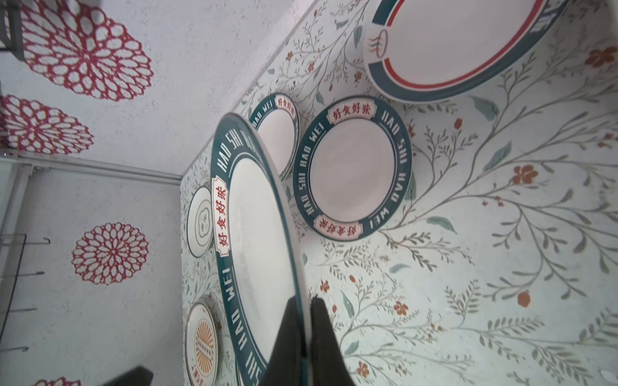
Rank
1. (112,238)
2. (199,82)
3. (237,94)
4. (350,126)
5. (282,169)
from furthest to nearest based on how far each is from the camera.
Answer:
(112,238), (237,94), (199,82), (282,169), (350,126)

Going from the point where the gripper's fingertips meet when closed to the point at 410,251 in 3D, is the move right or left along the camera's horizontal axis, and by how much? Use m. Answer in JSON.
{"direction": "right", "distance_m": 0.116}

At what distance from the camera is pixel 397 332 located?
9.61 inches

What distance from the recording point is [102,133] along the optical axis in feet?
1.918

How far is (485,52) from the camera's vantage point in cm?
21.2

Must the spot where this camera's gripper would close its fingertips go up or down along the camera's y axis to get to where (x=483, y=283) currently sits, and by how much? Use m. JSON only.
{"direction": "down", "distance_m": 0.030}

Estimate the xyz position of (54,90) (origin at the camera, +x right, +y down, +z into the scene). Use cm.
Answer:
(-53.7, -19.6, 45.9)

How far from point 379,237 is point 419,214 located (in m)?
0.053

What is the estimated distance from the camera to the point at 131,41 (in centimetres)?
42.0

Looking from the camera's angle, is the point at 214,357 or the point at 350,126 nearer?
the point at 350,126

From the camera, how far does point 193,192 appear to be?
698 mm

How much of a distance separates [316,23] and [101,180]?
2.548 feet

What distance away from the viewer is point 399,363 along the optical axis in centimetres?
24.0

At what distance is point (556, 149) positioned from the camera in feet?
0.573

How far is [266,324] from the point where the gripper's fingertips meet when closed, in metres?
0.094

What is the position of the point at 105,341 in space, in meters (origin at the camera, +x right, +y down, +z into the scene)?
(-0.528, 0.374, 0.568)

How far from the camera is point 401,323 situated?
0.794 ft

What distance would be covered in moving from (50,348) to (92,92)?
560mm

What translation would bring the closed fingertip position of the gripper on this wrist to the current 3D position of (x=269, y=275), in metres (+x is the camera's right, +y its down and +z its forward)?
(-0.030, 0.013, 0.076)

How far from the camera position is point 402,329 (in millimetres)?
241

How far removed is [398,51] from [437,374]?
0.338m

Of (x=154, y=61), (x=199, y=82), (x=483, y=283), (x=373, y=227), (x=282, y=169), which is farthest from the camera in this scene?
(x=199, y=82)

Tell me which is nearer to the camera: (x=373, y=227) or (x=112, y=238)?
(x=373, y=227)

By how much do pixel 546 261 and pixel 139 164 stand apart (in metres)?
0.954

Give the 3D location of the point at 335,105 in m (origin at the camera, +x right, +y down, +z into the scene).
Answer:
(0.043, -0.113, 0.314)

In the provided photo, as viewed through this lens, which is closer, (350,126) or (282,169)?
(350,126)

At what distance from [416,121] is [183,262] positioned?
2.421ft
